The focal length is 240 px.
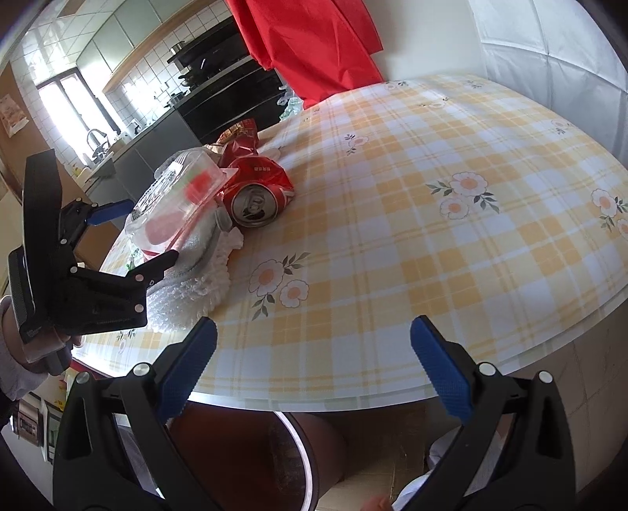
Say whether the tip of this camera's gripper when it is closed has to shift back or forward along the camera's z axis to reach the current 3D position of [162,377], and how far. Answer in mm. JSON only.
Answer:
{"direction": "back", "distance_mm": 70}

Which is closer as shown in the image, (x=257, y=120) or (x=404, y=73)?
(x=404, y=73)

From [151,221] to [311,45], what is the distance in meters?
0.498

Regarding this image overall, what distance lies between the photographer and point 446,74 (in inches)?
16.12

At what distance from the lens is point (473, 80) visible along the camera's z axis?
1.120ft

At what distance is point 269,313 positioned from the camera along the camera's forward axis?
19.4 cm

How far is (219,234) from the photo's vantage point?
0.739 feet

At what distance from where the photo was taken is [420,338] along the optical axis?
0.313 ft

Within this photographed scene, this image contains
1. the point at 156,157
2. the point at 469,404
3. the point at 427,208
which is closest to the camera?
the point at 469,404

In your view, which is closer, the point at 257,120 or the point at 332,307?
the point at 332,307

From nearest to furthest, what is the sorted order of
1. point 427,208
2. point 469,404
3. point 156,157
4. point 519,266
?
point 469,404, point 519,266, point 427,208, point 156,157

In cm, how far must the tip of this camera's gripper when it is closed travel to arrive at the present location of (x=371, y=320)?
4.7

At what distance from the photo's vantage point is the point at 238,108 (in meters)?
1.689

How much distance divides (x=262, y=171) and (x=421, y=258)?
22.4 cm

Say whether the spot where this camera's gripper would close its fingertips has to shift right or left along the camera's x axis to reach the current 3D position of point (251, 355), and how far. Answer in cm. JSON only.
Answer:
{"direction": "left", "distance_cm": 5.1}

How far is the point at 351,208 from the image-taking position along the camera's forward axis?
0.234 metres

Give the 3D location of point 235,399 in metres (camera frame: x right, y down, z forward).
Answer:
(-0.062, 0.115, 0.156)

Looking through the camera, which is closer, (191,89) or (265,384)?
(265,384)

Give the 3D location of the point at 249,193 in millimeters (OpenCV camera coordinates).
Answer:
(-69, -62, 246)

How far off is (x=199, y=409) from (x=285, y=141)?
504 mm

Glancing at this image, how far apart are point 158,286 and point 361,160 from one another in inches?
10.55

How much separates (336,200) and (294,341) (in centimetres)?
14.9

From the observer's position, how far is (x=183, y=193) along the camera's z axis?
0.654 ft

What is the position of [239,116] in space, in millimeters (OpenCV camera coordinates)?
(-636, -1141, 1739)

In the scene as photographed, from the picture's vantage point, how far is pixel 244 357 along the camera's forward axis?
17.7 cm

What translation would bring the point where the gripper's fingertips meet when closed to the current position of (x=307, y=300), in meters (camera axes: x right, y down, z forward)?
(-0.007, 0.002, 0.058)

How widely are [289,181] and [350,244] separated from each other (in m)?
0.140
